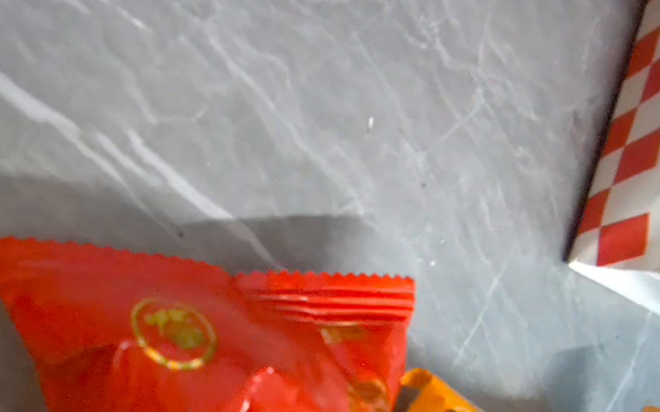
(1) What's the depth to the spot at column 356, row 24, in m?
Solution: It's 0.128 m away.
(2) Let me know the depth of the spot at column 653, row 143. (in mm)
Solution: 185 mm from the camera.
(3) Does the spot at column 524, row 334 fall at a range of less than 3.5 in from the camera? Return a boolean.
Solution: False
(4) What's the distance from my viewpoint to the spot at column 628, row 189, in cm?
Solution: The spot at column 628, row 189 sits about 18.5 cm away.
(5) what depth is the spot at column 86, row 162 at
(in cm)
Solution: 8.8 cm or so.
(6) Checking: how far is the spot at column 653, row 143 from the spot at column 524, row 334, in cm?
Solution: roughly 5.9 cm
